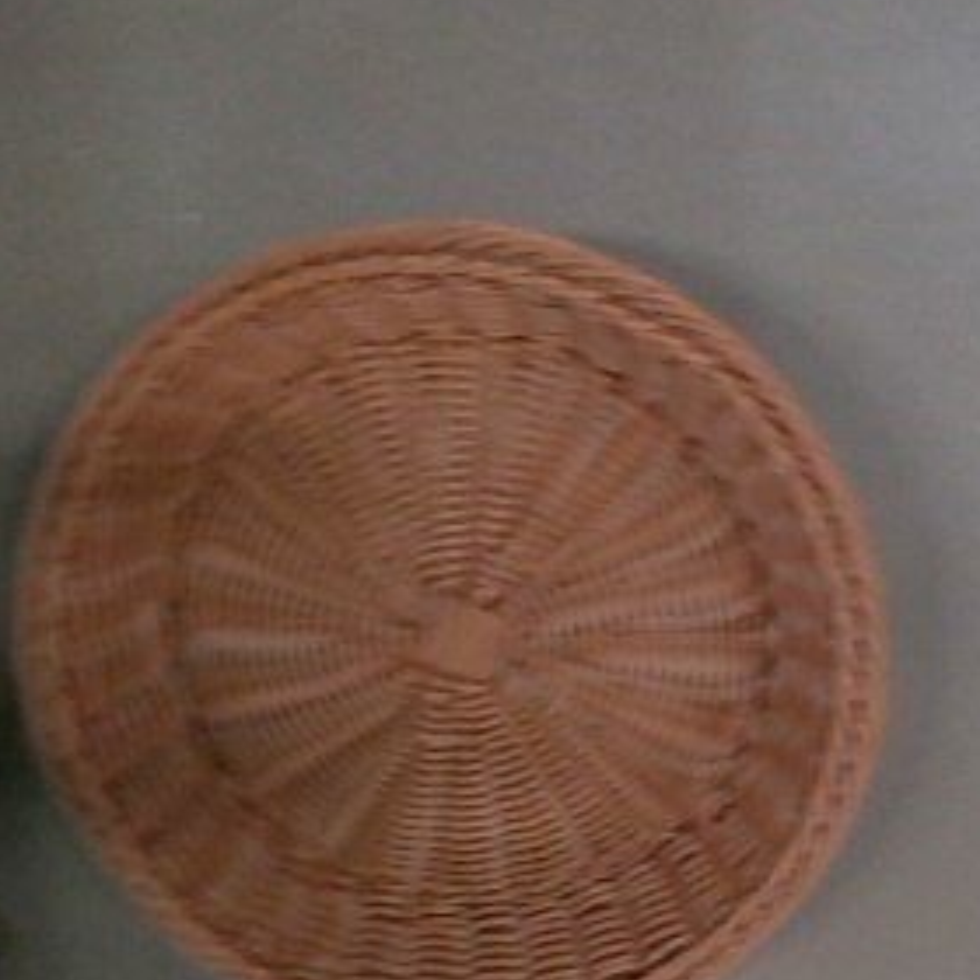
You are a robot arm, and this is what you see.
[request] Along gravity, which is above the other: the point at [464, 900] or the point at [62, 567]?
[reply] Of the point at [464, 900] and the point at [62, 567], the point at [62, 567] is higher.
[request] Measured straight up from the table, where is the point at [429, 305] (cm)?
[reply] Relative to the table, the height of the point at [429, 305] is 2.4 cm.
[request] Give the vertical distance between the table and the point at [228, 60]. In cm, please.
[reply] Measured up from the table, the point at [228, 60] is at 0.0 cm.
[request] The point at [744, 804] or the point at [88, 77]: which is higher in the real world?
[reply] The one that's higher is the point at [744, 804].
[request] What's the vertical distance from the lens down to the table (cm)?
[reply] The lens's height over the table is 49.3 cm.
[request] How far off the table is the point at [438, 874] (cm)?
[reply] The point at [438, 874] is 1.6 cm above the table.
